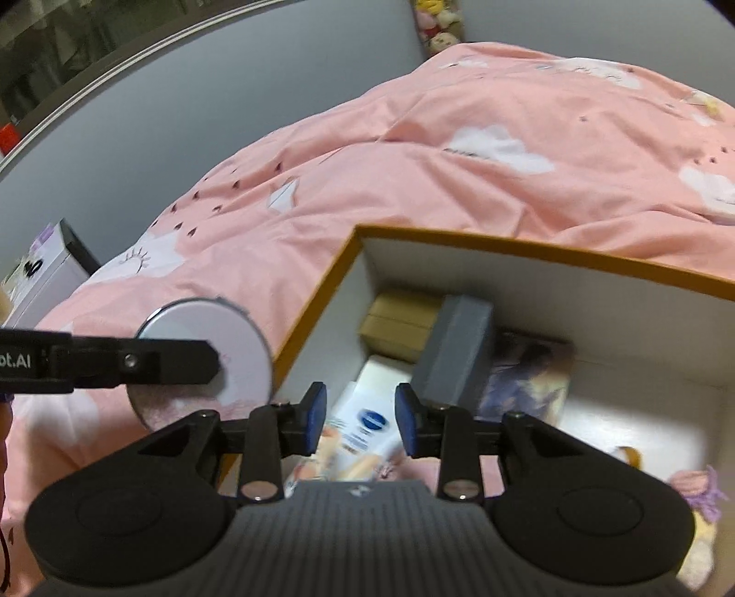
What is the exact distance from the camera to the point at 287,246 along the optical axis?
0.30m

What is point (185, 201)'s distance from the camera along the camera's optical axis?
474mm

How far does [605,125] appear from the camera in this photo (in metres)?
0.30

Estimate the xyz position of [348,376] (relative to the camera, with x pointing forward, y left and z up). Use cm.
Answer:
(25.1, 0.9, -4.9)

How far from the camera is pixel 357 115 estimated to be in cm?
45.6

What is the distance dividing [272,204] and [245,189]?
0.09 m

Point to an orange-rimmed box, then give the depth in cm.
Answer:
(505, 243), 17.0 cm

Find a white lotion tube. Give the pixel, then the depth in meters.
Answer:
(363, 436), 0.220 meters

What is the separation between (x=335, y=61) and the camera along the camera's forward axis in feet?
4.34

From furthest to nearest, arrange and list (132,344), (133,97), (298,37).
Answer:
(298,37) > (133,97) > (132,344)

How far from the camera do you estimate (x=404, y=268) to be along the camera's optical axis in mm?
236

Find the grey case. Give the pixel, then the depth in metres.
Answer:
(455,349), 0.191 metres

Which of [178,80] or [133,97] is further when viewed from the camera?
[178,80]

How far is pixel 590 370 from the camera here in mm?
207

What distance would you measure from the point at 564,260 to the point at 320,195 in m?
0.27

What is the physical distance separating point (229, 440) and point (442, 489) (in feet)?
0.19

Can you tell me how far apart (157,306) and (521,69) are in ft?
2.86

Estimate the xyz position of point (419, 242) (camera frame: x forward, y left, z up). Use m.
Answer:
(0.207, -0.036, 0.041)

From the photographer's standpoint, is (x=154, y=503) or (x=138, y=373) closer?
(x=154, y=503)

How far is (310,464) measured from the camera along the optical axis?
8.23 inches
